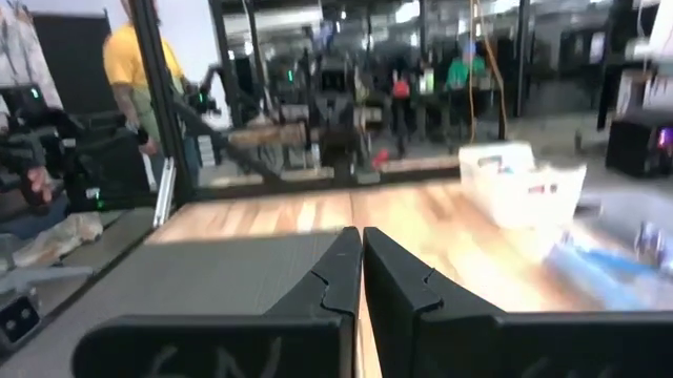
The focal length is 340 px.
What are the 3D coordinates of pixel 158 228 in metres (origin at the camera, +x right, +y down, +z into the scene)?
(-0.343, 0.082, 0.664)

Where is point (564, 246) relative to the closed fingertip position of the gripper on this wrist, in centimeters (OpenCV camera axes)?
(25.4, 5.1, 28.1)

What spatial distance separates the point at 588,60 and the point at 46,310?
531.2 cm

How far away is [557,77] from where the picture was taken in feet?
13.712

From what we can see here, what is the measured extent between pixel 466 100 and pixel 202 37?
10.150ft

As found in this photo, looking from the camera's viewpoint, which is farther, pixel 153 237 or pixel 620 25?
pixel 620 25

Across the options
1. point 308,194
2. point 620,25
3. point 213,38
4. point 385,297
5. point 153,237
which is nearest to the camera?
point 385,297

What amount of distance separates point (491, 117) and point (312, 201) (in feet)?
13.927

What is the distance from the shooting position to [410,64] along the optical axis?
4.096m

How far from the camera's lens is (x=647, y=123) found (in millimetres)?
2772

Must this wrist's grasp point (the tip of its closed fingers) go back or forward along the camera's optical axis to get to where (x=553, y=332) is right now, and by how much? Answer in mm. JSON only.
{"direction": "back", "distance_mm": 74}

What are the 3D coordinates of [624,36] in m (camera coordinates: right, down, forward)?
(3.193, -1.651, 3.727)

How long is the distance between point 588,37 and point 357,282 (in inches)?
208.58

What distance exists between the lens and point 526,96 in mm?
4248

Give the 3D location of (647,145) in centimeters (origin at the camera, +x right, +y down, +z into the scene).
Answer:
(255.2, -33.2, 275.7)

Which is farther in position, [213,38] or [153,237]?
[213,38]

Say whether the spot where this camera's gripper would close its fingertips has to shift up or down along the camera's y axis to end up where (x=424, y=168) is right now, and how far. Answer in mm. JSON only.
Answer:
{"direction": "up", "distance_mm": 60}

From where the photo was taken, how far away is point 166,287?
0.454 metres

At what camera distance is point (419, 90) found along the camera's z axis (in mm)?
4191

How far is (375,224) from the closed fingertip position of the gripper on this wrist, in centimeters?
48.2

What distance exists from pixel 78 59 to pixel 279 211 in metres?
3.077

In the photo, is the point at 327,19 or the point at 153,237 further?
the point at 327,19

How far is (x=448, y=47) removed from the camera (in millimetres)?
4044

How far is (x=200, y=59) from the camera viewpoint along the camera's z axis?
10.960ft

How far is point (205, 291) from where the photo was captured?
17.24 inches

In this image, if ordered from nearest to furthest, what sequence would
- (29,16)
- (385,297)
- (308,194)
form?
(385,297), (308,194), (29,16)

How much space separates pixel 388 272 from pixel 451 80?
14.804 ft
